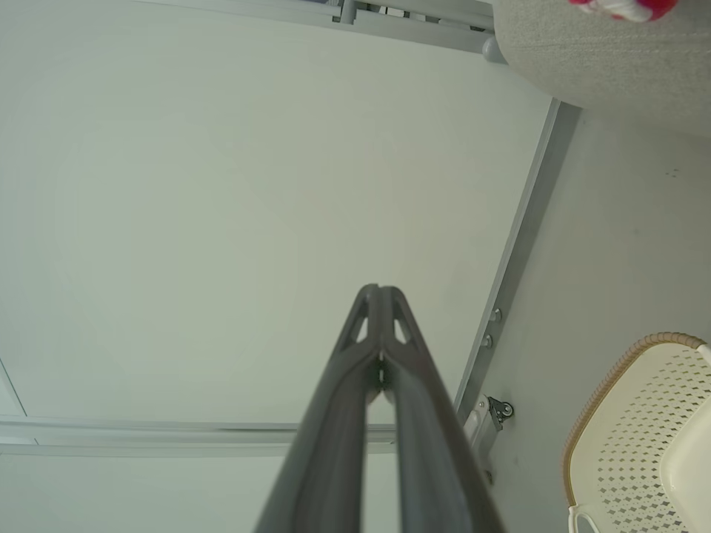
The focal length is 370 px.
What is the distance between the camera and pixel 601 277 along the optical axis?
0.61 meters

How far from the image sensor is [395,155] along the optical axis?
27.00 inches

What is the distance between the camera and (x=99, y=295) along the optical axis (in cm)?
81.1

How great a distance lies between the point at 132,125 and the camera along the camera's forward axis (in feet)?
2.12

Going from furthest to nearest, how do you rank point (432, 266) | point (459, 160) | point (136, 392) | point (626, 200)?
point (136, 392)
point (432, 266)
point (459, 160)
point (626, 200)

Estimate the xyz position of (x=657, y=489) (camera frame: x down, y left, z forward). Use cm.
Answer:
(29.0, -39.1, 44.1)

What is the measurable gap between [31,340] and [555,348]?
3.919ft

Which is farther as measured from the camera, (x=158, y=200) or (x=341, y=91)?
(x=158, y=200)

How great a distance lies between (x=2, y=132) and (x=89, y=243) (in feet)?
0.78

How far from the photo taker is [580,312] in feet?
2.17

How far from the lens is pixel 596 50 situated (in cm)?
24.4

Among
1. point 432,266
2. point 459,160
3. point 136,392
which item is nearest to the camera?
point 459,160

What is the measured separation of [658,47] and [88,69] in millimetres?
767

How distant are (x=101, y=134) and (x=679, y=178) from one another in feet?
3.04

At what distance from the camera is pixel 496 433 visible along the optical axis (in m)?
0.93

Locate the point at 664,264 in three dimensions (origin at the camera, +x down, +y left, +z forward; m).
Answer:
(-0.003, -0.441, 0.493)

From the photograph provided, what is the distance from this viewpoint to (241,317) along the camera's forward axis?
855 mm

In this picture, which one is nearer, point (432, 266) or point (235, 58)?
point (235, 58)

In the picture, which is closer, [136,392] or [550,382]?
[550,382]

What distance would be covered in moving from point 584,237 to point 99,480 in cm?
113.0

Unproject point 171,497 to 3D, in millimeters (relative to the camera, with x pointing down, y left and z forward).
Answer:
(493, 391, 773)

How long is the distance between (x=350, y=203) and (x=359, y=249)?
106 millimetres

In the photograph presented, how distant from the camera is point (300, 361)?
925 mm
